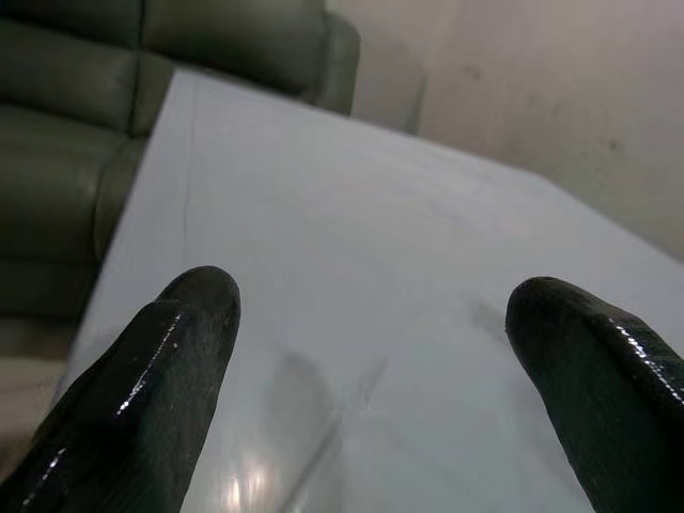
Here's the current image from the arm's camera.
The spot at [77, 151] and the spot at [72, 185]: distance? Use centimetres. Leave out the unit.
12.1
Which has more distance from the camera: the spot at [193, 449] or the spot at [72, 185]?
spot at [72, 185]
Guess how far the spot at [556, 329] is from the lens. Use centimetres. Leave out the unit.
8.4
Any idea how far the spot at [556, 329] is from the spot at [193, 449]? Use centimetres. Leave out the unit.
7.1
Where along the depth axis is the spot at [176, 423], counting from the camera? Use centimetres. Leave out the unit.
6.8
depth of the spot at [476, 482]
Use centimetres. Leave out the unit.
15.1
